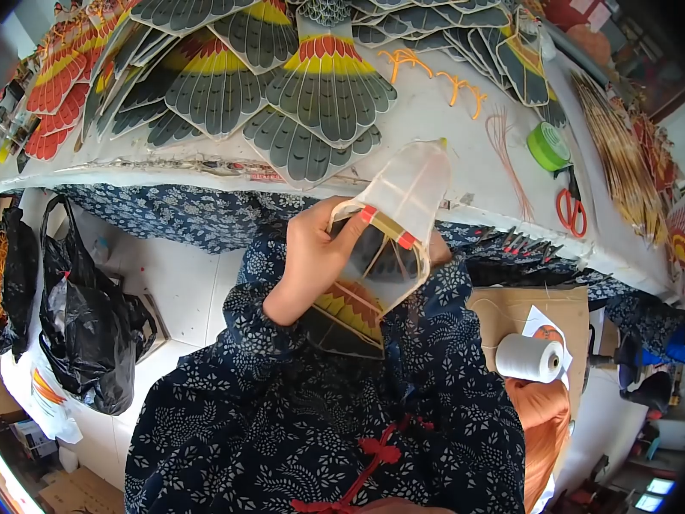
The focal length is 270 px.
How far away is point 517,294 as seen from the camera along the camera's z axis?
624 mm

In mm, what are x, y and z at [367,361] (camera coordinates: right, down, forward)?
(43, 175, 417)

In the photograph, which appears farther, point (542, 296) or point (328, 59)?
point (542, 296)

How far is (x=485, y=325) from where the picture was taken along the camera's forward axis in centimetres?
59.4

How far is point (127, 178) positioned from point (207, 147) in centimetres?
23.4

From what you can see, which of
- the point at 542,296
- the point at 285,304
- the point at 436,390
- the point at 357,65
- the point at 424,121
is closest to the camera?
the point at 285,304

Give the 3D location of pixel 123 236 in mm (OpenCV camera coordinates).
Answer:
(-1267, -131, 1141)

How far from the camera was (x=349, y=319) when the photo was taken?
0.398 meters

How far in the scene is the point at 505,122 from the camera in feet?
1.477

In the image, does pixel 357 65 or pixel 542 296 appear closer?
pixel 357 65

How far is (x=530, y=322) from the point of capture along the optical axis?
61.4 cm

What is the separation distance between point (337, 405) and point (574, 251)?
616mm

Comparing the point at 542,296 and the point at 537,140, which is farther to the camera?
the point at 542,296

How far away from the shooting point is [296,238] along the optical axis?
0.252 meters

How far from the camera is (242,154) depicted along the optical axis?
35.7 cm

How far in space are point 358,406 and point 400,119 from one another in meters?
0.457

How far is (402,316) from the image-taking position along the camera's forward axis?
1.152ft

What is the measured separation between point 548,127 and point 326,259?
1.909ft

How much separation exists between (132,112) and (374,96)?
0.455 metres

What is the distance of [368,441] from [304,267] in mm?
213

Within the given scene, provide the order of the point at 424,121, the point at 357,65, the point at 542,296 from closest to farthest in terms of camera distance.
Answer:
the point at 357,65 → the point at 424,121 → the point at 542,296

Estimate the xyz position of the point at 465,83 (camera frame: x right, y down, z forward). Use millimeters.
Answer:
(263, -366, 428)

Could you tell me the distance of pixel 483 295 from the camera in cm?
59.7
